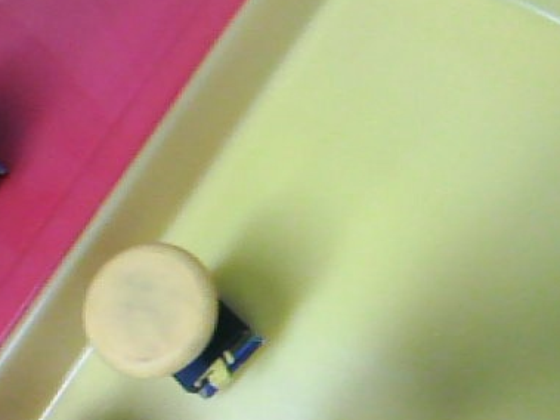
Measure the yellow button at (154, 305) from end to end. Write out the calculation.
True span ≈ 3.7 cm
Edges: (103, 357), (198, 262)
Span in the image = sqrt((198 - 103)^2 + (357 - 262)^2) = 134 px
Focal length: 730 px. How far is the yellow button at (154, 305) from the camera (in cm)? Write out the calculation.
Depth = focal length * true span / span in the image = 730 * 3.7 / 134 = 20.2 cm
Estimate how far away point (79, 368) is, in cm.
28.2
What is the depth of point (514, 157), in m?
0.262
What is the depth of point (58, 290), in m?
0.263
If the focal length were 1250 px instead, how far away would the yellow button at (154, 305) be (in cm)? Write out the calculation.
Depth = focal length * true span / span in the image = 1250 * 3.7 / 134 = 34.5 cm
